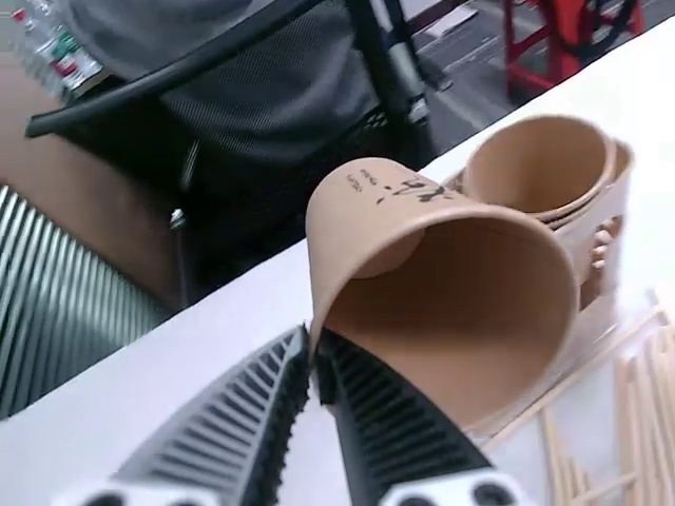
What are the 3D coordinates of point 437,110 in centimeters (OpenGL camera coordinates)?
(36.5, 45.7, -159.4)

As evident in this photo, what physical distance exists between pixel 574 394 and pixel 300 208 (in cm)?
59.2

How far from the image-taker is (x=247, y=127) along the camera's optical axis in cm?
72.9

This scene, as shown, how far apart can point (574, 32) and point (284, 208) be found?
931 mm

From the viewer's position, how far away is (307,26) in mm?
629

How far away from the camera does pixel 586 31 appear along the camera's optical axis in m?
1.227

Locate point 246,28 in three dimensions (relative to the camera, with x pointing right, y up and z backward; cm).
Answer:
(-9.3, 25.3, -55.6)

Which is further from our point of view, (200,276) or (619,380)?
(200,276)

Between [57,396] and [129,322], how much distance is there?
17.42 inches

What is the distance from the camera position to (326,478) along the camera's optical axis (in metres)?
0.352

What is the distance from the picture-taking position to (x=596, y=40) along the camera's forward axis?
4.061 ft

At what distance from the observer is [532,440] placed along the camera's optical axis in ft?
1.035

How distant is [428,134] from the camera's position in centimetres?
82.8

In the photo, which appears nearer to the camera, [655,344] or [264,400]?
[264,400]

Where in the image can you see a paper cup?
(443, 286)

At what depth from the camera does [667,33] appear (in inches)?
19.02

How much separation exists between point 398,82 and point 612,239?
0.524 m
